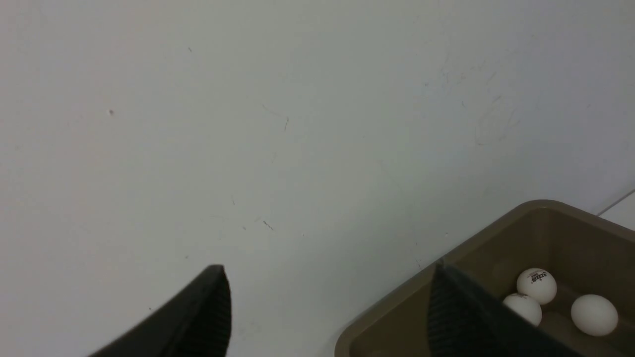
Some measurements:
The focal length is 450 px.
Question: depth from camera for pixel (74, 196)
Answer: Estimated at 10.8 inches.

Question: Ranking the bin near (476, 238) and pixel (306, 229) by distance from the camera, which comes out farther?
Answer: the bin near (476, 238)

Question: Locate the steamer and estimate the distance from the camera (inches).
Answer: I can't find the steamer in this picture.

Question: Find the distance between pixel (330, 235) and the camera.
Answer: The camera is 15.3 inches from pixel (330, 235).

